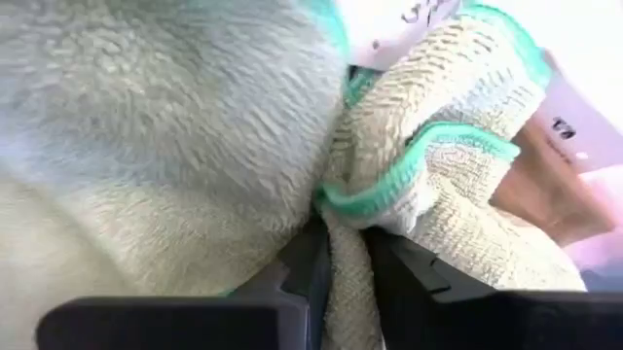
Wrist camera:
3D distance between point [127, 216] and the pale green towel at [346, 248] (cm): 6.9
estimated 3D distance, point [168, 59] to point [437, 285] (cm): 8.7
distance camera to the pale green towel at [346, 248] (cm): 9.2
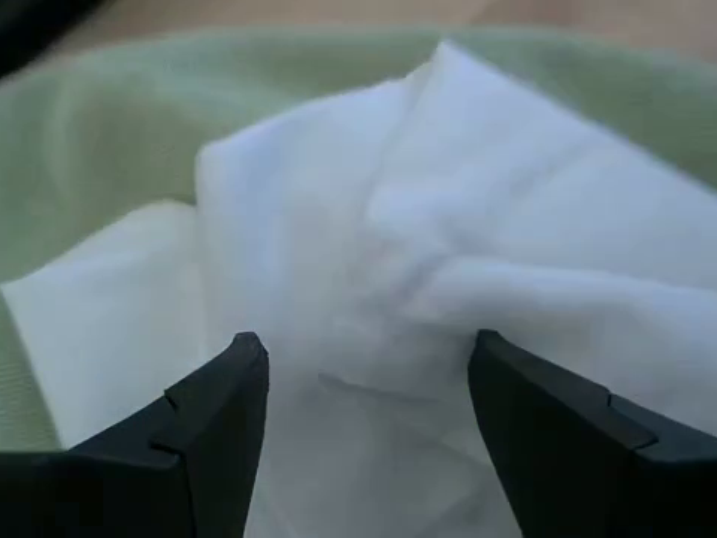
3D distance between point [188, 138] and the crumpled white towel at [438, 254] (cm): 8.9
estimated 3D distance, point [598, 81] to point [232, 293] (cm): 12.6
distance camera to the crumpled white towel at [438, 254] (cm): 11.8
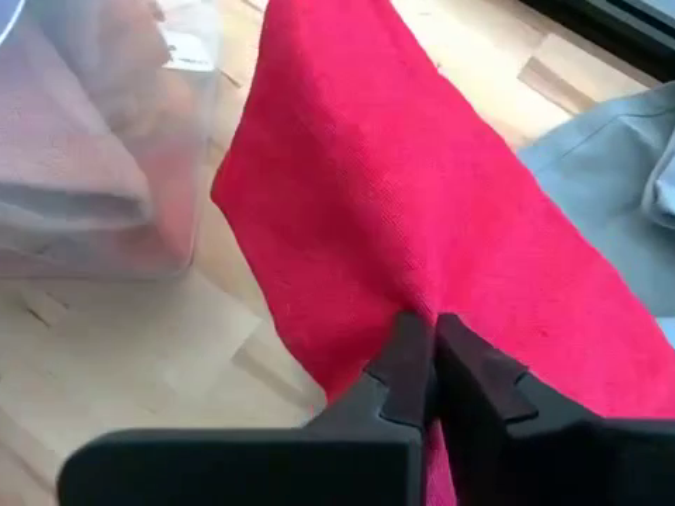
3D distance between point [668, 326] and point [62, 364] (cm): 26.2
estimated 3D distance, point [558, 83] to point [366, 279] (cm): 18.8
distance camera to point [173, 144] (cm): 23.0
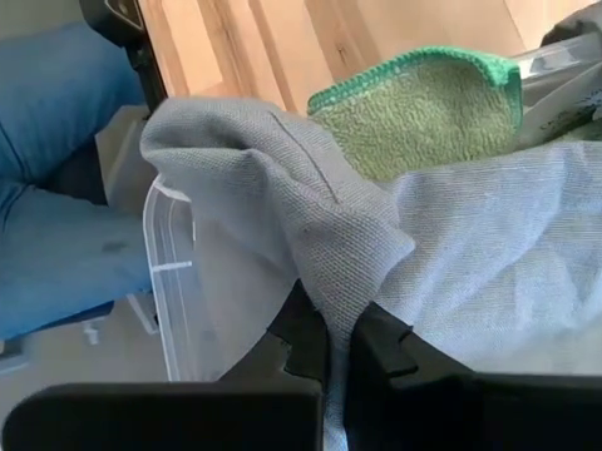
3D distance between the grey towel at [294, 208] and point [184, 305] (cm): 12.9
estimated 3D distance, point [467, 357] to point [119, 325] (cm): 124.3
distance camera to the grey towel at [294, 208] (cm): 9.5
